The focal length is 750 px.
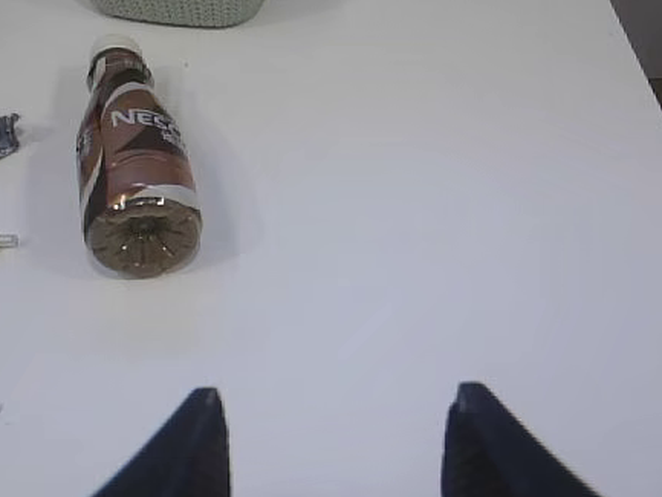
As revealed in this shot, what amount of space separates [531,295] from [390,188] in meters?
0.105

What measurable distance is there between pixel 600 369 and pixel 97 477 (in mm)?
247

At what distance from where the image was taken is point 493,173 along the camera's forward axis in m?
0.464

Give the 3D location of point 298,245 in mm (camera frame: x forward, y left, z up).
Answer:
(420, 18, 2)

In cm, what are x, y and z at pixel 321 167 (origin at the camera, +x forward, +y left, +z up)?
(45.9, 0.6, 5.0)

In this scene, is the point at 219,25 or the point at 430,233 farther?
the point at 219,25

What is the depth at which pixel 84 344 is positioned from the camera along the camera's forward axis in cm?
37.4

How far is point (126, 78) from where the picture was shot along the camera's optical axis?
1.415 feet

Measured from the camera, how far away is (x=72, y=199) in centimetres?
43.2

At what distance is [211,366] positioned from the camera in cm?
37.0

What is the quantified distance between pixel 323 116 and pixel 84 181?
0.169 meters

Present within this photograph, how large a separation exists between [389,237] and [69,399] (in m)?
0.188

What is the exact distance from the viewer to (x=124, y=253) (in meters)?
0.381

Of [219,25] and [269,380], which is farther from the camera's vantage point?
[219,25]

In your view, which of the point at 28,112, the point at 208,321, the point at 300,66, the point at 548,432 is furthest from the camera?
the point at 300,66

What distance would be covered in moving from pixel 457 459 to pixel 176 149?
0.316m

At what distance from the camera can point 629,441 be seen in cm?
35.7

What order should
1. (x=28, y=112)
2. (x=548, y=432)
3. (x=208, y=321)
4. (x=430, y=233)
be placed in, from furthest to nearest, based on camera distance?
(x=28, y=112), (x=430, y=233), (x=208, y=321), (x=548, y=432)

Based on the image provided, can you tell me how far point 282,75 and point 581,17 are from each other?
24.1cm

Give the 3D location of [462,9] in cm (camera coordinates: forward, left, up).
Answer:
(57.2, -10.0, 18.2)

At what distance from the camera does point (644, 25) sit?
1583mm

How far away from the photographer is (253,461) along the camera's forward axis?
341 millimetres
